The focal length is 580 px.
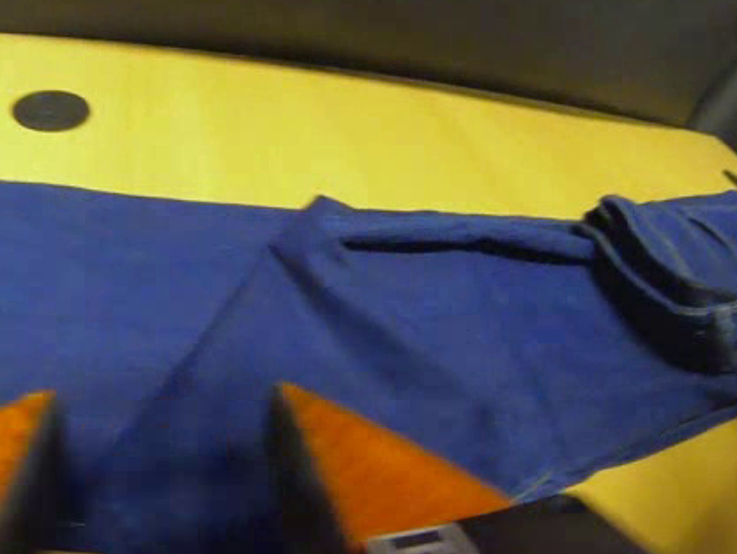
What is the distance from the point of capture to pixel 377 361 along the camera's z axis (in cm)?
24.0

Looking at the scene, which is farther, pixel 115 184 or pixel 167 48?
pixel 167 48

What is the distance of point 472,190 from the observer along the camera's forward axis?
0.405 m

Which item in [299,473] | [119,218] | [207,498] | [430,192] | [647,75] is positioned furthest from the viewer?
[647,75]

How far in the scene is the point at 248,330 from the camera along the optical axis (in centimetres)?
23.4

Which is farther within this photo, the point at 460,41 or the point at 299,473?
the point at 460,41

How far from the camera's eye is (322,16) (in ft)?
1.340

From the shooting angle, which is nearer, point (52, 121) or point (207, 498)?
point (207, 498)

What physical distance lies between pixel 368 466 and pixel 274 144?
0.290m

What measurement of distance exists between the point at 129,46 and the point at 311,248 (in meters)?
0.271

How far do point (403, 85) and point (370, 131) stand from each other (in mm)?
103

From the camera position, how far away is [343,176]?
0.362 m

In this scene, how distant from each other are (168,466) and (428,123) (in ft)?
1.203

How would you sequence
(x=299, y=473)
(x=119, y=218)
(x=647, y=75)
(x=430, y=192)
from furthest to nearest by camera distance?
(x=647, y=75)
(x=430, y=192)
(x=119, y=218)
(x=299, y=473)

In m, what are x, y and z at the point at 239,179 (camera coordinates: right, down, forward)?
(-0.075, -0.065, 0.322)

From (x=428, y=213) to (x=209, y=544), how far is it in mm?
212

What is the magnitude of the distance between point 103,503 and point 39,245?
0.139m

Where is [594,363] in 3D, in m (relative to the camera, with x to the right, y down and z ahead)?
(0.126, 0.057, 0.289)

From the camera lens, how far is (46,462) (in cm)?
11.1

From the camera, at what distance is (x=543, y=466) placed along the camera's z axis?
8.89 inches

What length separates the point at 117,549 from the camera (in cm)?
15.5

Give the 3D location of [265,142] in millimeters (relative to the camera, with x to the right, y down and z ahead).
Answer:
(-66, -100, 357)

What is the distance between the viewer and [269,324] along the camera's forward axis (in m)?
0.239
